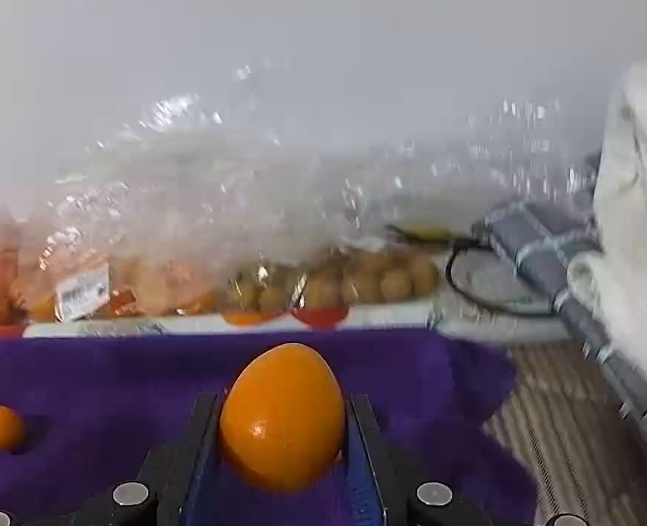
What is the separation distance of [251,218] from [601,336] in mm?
243

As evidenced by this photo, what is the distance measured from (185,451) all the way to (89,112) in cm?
36.7

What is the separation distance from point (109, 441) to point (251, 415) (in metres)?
0.20

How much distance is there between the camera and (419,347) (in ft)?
0.81

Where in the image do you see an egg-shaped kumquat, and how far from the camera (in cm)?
[281,417], 9.8 cm

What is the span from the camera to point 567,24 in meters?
0.33

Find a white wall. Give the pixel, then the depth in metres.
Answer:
(274, 7), 0.326 metres

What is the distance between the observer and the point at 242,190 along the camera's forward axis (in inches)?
13.12

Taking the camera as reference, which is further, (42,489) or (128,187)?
(128,187)

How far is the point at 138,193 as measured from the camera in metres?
0.34

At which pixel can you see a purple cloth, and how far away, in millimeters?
[139,380], 273 millimeters

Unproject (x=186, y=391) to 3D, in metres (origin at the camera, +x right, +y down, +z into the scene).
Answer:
(-0.085, 0.080, 0.271)

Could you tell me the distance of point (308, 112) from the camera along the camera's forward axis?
314 millimetres

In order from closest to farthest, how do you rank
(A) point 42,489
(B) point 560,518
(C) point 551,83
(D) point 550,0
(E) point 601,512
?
(B) point 560,518 → (E) point 601,512 → (A) point 42,489 → (D) point 550,0 → (C) point 551,83

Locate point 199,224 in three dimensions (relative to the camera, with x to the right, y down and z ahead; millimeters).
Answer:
(-92, -30, 335)

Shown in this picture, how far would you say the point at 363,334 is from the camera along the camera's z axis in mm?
258

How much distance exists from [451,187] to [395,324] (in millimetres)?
97

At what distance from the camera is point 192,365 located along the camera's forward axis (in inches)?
10.67

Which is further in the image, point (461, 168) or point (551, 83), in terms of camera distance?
point (551, 83)

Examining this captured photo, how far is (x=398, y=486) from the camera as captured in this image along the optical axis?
8.0 cm
